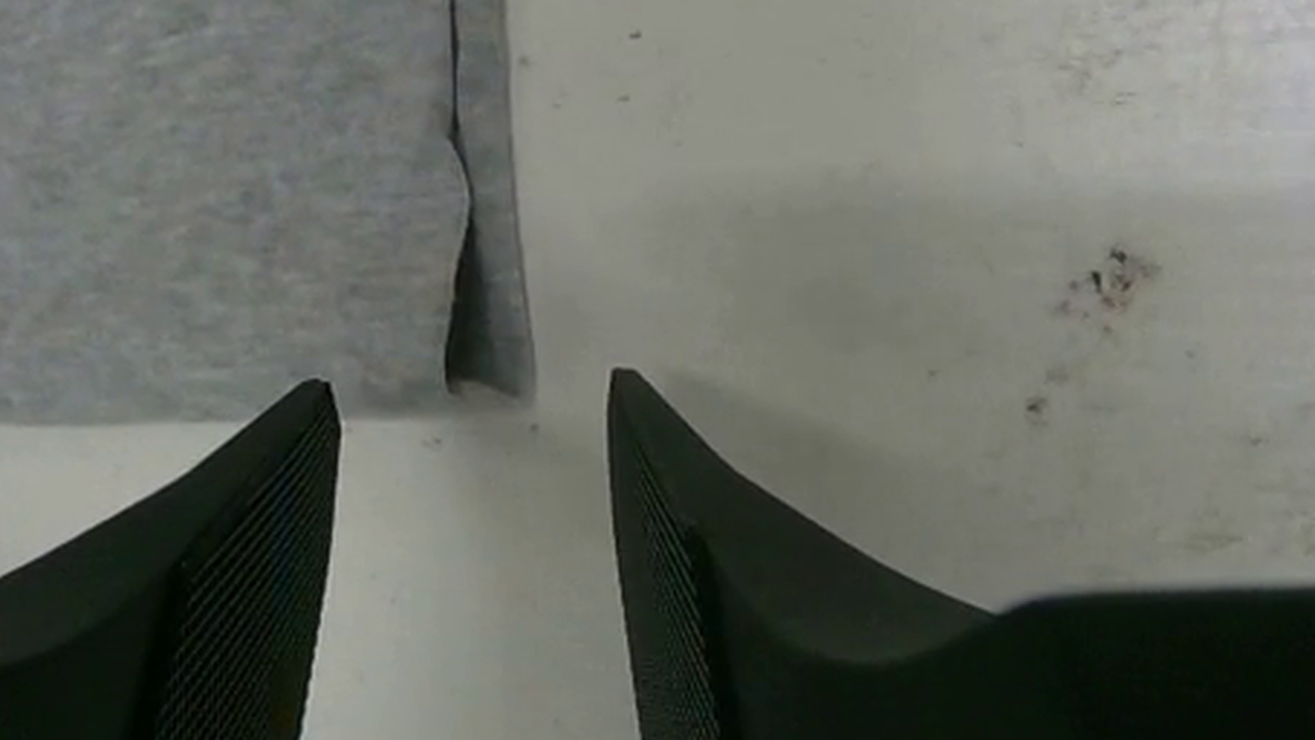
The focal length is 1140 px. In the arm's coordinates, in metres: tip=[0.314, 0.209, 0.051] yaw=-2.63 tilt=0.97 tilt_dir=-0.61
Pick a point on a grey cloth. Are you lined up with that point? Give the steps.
Grey cloth: pixel (50, 62)
Going straight down, the gripper lands at: (581, 371)
Offset right in the picture ≈ -0.120 m
Offset up in the picture ≈ 0.057 m
Picture right, in the arm's axes = (cos(yaw), sin(yaw)) = (cos(-2.63), sin(-2.63)) = (-0.872, -0.490)
Picture up, in the arm's axes = (-sin(yaw), cos(yaw)) = (0.490, -0.872)
Move = offset right × picture right + offset up × picture up = -0.120 × (-0.872, -0.490) + 0.057 × (0.490, -0.872) = (0.133, 0.009) m
Target = tip + move = (0.314, 0.209) + (0.133, 0.009) = (0.447, 0.218) m
Length of the move = √(0.133² + 0.009²) = 0.133 m
Lined up (within 0.02 m)? 0.133 ≥ 0.02, so no
